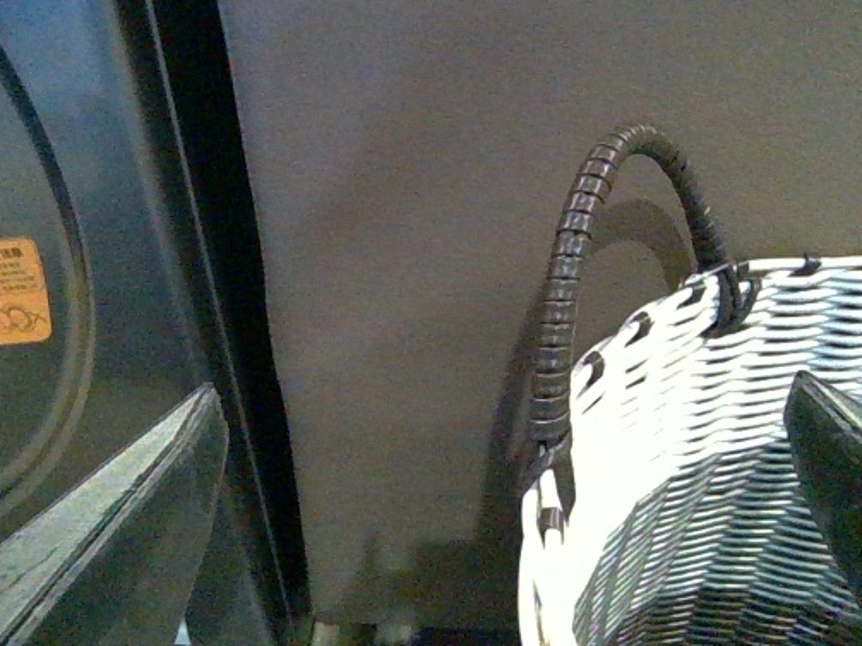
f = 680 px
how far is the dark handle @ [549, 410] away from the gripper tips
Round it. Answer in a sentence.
It's 10 cm.

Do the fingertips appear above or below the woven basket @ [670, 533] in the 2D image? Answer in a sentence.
In the 2D image, the fingertips are above the woven basket @ [670, 533].

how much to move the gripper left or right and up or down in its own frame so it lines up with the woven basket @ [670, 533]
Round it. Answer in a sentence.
Move the gripper 12 cm to the right and 25 cm down.

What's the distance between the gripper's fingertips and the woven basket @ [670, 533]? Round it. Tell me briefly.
Approximately 32 cm.

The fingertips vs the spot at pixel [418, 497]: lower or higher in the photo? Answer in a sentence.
The fingertips are higher in the photo.

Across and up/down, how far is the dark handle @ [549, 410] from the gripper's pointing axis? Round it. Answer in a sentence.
Aligning the claw with the dark handle @ [549, 410] in the gripper's frame takes 2 cm to the right and 7 cm down.

